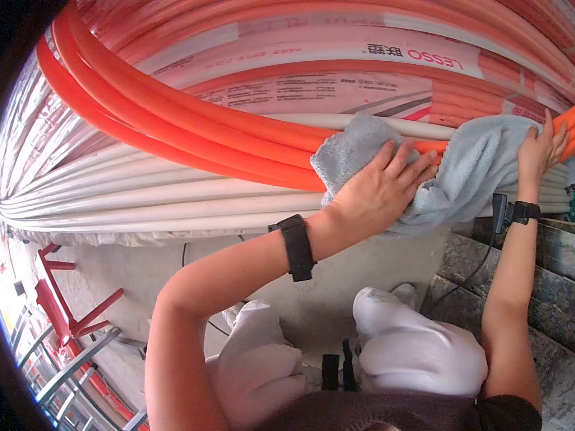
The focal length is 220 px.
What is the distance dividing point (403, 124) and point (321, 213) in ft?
0.602

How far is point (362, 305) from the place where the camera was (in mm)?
410

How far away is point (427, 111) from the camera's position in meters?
0.262

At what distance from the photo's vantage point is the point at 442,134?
255mm

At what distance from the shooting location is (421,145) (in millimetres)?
250

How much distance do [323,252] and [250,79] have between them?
25.3 cm

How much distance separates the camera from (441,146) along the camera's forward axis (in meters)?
0.249

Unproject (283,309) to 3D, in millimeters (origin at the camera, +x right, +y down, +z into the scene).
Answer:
(-16, 233, 520)

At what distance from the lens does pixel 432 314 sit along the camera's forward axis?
44.3 cm

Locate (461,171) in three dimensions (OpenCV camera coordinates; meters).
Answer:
(0.229, -0.063, 0.225)

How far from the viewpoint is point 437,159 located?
24.7 cm

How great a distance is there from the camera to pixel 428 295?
1.545ft

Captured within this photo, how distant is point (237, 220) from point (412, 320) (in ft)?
0.994

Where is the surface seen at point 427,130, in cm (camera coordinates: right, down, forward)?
(19.7, -12.8, 25.9)

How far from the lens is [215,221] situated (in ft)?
1.178

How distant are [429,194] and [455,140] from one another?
0.120 meters
